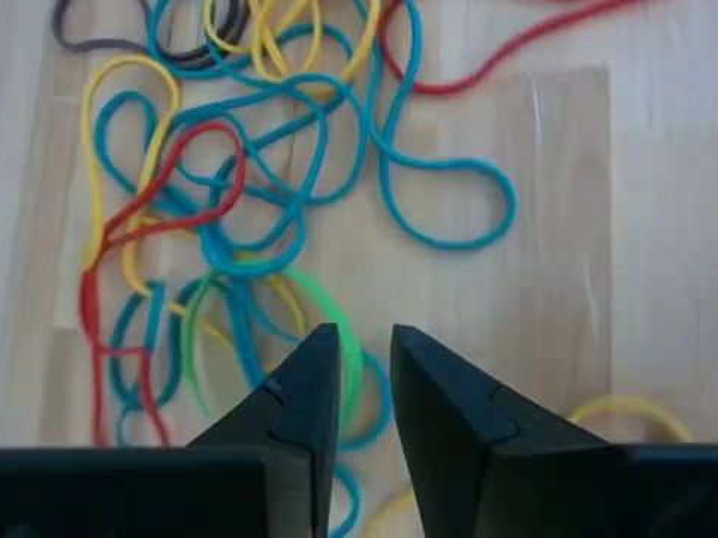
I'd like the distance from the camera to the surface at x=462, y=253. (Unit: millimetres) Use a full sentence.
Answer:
From the viewpoint of this photo, the surface at x=462, y=253 is 132 mm away.
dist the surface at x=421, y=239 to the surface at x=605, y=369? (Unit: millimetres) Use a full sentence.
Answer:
The actual distance between the surface at x=421, y=239 and the surface at x=605, y=369 is close to 55 mm.
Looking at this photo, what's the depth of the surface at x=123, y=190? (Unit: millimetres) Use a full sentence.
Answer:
Looking through the camera, the surface at x=123, y=190 is about 166 mm away.
